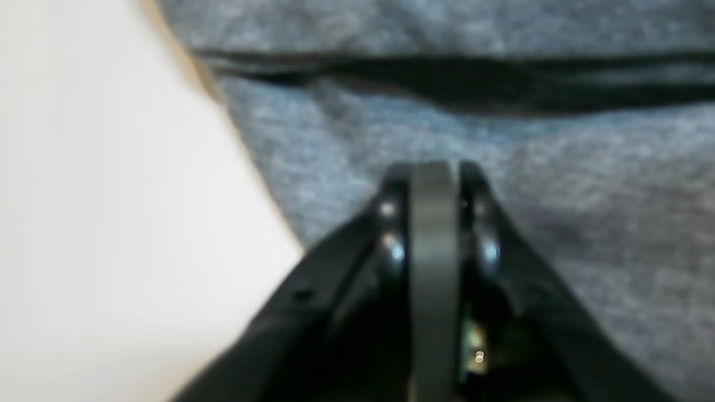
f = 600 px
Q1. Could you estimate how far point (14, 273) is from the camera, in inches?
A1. 6.0 inches

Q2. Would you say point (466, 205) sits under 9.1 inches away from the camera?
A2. yes

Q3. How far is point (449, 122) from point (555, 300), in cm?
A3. 5.9 centimetres

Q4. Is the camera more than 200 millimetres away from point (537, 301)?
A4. no

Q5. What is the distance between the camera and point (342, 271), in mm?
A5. 91 millimetres

